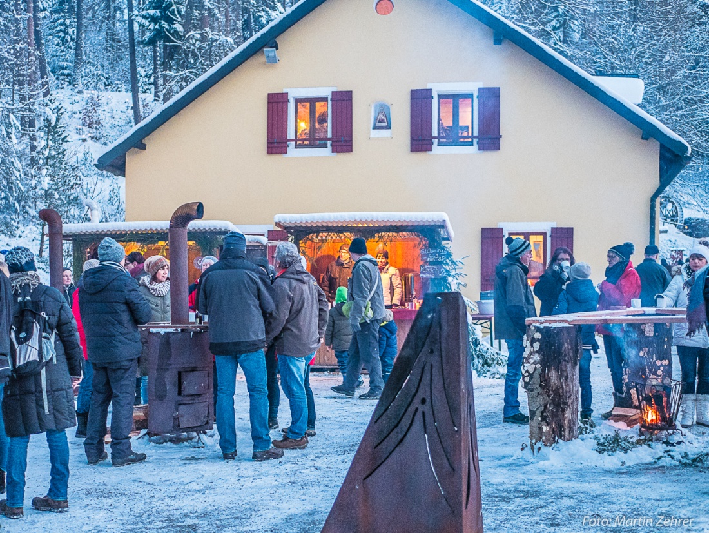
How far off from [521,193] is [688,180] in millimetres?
16054

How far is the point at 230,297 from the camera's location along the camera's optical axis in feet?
19.6

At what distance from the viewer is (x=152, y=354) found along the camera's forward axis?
6.44m

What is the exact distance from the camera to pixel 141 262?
8.47m

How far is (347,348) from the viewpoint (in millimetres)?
10211

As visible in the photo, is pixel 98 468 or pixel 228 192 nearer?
pixel 98 468

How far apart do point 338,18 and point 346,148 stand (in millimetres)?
2670

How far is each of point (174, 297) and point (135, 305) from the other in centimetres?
113

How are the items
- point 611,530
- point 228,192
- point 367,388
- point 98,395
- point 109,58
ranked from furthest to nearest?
point 109,58, point 228,192, point 367,388, point 98,395, point 611,530

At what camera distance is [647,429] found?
6.20m

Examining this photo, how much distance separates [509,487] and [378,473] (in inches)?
72.8

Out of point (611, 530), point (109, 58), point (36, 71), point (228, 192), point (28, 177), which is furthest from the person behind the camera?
point (109, 58)

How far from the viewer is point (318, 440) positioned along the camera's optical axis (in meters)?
6.79

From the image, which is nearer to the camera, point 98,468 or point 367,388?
point 98,468

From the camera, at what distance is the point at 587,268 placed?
296 inches

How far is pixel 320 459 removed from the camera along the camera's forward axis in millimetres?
6066

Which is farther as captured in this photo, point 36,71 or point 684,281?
point 36,71

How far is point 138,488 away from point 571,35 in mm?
25124

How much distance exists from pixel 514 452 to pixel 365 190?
33.0ft

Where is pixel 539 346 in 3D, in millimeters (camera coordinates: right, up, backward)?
(1436, -622, -5914)

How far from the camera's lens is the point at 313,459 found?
240 inches

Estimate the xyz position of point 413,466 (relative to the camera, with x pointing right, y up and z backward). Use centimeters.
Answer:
(28, -95, -362)

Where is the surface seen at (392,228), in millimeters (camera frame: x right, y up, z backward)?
(611, 621, -12367)
